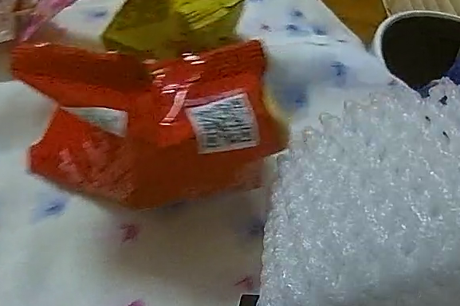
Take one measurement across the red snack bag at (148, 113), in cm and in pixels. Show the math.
Actual span ≈ 4.4 cm
Edge pixels: (148, 60), (149, 208)
Span in the image = √((149 - 148)² + (208 - 60)²) = 148 px
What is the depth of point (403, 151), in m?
0.12
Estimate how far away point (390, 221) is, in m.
0.10
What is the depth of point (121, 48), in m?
0.20
